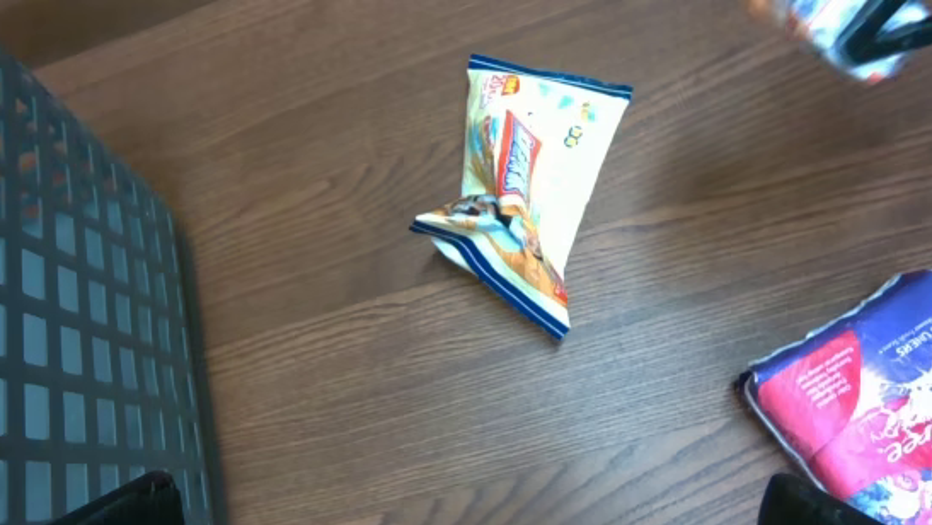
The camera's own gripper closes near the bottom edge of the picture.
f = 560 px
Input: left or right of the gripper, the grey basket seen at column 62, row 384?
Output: left
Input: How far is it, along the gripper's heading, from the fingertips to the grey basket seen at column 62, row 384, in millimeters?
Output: 159
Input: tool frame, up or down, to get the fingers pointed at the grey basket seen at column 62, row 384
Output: down
